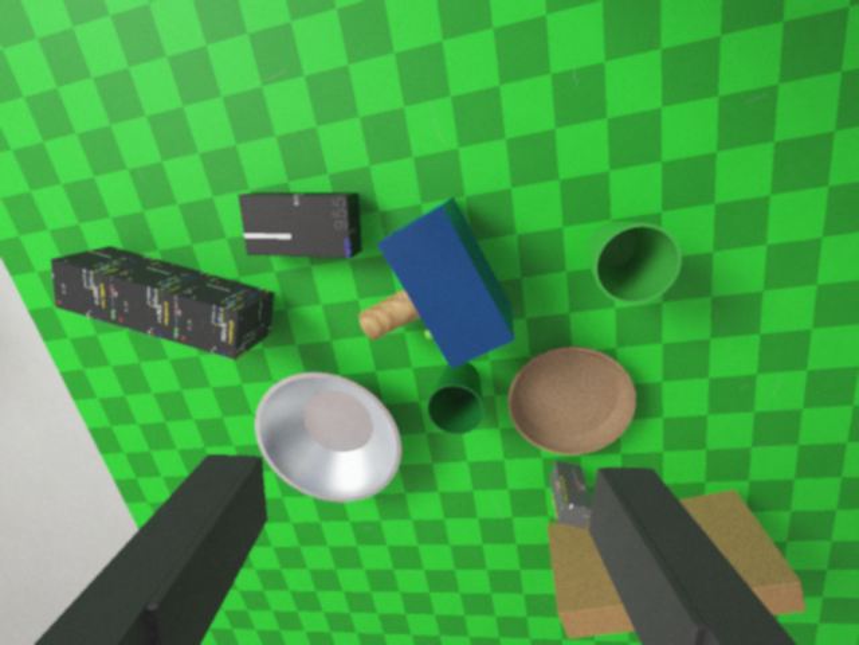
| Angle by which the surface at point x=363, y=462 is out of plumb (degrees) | 50 |
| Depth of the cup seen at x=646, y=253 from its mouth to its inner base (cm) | 6.4 |
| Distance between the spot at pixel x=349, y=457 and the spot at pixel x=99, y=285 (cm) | 26.8 |
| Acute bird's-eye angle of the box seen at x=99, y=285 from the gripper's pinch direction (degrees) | 12 |
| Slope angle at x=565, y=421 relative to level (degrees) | 0 |
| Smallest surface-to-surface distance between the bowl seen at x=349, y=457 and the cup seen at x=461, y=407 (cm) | 4.0 |
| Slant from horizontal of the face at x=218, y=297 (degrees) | 90 |
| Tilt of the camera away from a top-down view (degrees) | 22 |
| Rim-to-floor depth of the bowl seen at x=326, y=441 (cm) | 3.1 |
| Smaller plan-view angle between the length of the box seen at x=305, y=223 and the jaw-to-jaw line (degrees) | 2 |
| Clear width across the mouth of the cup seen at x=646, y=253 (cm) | 4.8 |
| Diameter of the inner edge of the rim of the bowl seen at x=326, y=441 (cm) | 13.4 |
